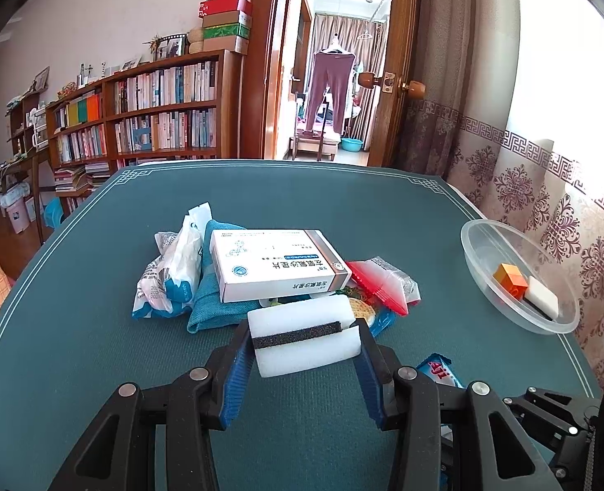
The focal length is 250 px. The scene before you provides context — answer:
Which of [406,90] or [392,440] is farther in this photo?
[406,90]

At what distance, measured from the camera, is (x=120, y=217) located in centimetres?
31.5

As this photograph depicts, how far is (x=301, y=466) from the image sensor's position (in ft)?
0.367

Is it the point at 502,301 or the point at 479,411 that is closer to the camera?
the point at 479,411

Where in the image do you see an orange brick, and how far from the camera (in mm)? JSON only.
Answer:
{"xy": [510, 280], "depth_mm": 221}

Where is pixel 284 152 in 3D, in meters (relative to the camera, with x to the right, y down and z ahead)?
(-0.217, -1.155, 3.025)

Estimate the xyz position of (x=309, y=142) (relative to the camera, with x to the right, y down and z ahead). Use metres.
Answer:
(0.093, -1.339, 3.107)

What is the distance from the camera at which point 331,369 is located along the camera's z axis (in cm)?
17.2

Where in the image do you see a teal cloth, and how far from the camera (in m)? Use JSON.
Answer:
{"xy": [213, 299], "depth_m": 0.175}

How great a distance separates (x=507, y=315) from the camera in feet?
0.686

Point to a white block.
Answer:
(543, 297)

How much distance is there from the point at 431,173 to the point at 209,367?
0.969 metres

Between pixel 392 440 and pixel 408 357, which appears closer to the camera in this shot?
pixel 392 440

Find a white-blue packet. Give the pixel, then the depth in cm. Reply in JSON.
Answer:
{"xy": [171, 274], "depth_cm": 16.8}

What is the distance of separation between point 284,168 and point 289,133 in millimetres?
2797

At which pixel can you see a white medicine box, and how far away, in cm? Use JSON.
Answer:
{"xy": [279, 264], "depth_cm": 18.3}

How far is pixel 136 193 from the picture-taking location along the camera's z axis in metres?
0.376

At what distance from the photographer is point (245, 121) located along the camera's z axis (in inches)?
49.66

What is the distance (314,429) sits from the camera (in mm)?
133

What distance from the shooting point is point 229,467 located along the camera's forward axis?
0.105 meters

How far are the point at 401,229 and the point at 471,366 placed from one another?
214 mm

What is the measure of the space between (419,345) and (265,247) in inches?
6.08

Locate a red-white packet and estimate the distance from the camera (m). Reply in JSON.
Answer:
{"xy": [382, 282], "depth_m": 0.197}
